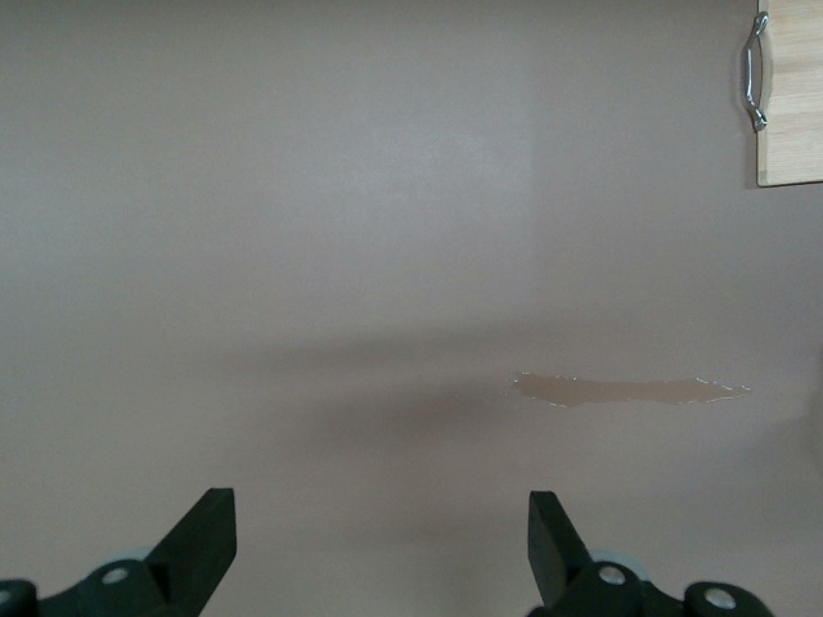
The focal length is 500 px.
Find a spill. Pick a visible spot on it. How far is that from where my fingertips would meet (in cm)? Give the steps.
Where the fingertips would meet: pixel (384, 502), depth ≈ 16.4 cm
Spill: pixel (561, 391), depth ≈ 58.8 cm
Forward = object depth − fingertip depth = 58.8 − 16.4 = 42.4 cm
Right of the fingertips ≈ 18.2 cm
Down from the fingertips ≈ 2.9 cm
Distance = √(forward² + right² + down²) = √(42.4² + 18.2² + 2.9²) = 46.2 cm
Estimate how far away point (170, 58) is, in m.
0.527
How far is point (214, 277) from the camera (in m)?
0.564
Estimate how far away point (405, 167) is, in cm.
54.6
